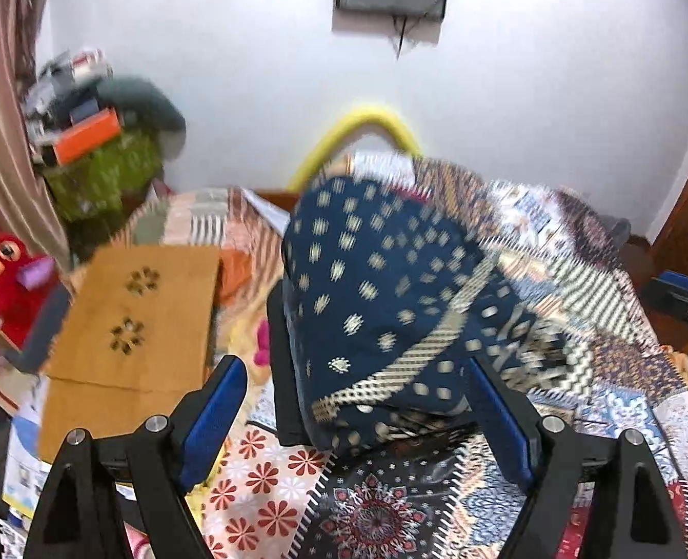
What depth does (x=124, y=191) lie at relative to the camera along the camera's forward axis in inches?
39.41

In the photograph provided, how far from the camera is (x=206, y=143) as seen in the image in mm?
1256

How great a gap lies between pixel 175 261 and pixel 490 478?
672mm

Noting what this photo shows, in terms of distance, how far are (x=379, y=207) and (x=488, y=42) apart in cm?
119.5

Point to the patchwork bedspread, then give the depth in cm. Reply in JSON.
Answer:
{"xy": [585, 315], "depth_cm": 43.4}

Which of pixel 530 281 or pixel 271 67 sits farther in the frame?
pixel 271 67

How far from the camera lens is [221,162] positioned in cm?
133.8

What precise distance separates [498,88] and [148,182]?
5.249 ft

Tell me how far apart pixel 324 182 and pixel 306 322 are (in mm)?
139

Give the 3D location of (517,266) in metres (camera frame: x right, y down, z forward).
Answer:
(0.319, -0.024, 0.520)

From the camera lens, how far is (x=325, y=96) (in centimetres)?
112.2

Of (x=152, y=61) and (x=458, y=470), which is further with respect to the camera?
(x=152, y=61)

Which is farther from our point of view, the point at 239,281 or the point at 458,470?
the point at 239,281

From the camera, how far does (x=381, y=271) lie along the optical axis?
22.6 centimetres

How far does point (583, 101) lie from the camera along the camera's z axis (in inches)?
38.35

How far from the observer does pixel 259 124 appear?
1210 millimetres

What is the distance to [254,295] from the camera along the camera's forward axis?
664 mm

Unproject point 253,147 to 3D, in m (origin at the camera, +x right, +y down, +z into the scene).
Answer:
(-0.409, -0.592, 1.288)
